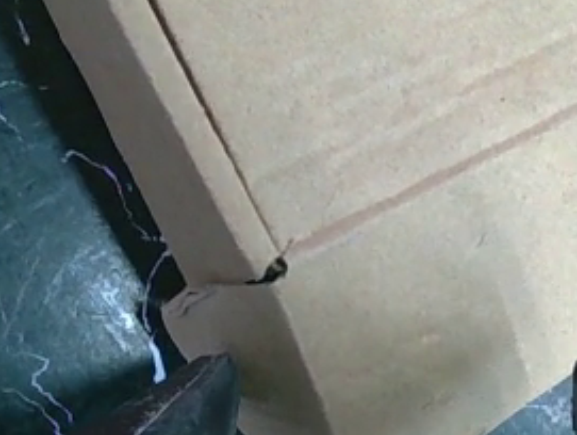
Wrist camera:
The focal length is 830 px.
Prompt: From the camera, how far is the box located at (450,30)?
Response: Roughly 14.7 centimetres.

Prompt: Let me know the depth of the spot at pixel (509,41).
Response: Roughly 15.1 centimetres.

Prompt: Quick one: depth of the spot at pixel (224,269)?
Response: Roughly 14.4 centimetres.

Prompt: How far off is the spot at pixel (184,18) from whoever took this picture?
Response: Roughly 13.2 centimetres.

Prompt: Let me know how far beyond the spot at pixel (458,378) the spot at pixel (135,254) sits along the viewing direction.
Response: Roughly 2.7 centimetres.

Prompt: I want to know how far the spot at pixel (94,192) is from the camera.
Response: Roughly 17.5 centimetres.

